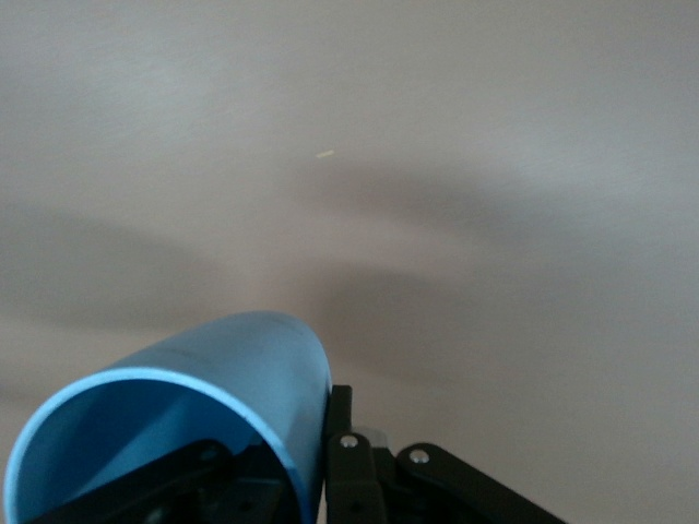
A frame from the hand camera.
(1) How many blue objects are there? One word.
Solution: One
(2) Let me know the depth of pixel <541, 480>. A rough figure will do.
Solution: 0.35 m
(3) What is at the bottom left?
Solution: a blue cup or tube
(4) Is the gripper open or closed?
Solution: closed on an object
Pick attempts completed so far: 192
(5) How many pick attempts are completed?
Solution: 192 attempts
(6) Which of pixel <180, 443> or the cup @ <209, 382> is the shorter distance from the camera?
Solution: The cup @ <209, 382>
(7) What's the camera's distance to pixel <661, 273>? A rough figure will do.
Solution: 0.31 m
